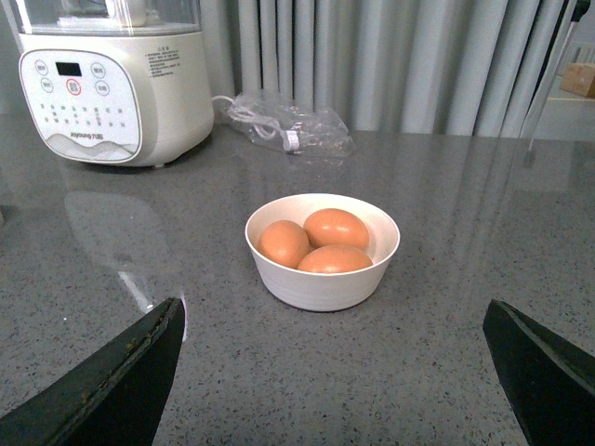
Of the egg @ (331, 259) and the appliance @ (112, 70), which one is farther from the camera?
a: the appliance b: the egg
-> a
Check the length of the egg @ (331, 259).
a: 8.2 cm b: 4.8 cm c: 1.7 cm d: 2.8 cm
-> b
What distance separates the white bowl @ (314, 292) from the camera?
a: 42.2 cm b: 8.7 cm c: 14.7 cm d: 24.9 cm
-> d
